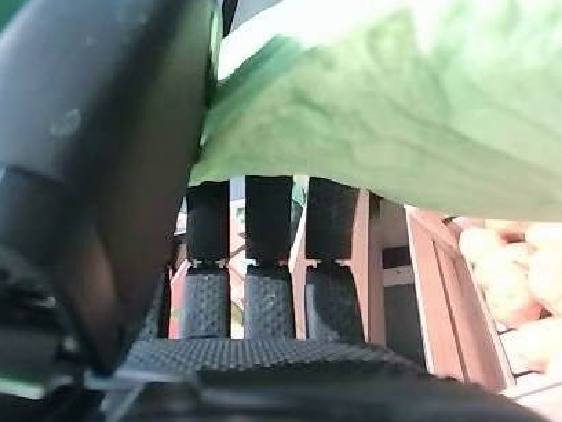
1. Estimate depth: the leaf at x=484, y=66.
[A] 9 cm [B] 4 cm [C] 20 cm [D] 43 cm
A
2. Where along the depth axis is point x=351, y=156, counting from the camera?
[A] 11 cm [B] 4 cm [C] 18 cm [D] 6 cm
A
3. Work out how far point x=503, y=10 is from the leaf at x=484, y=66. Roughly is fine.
1 cm
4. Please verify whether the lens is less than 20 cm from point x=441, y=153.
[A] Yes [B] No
A
